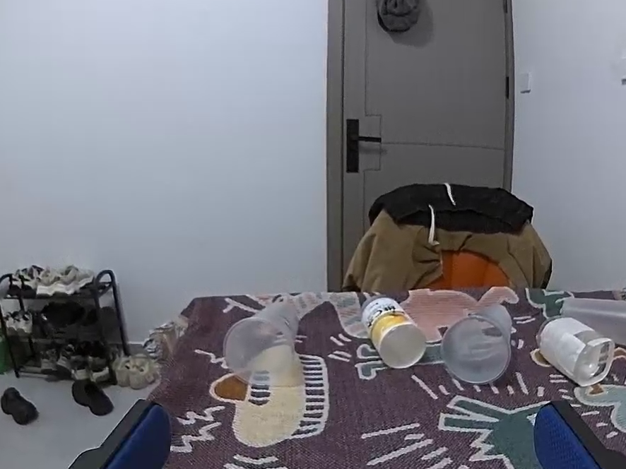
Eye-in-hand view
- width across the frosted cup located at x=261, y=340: 93 mm
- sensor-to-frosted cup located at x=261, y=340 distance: 500 mm
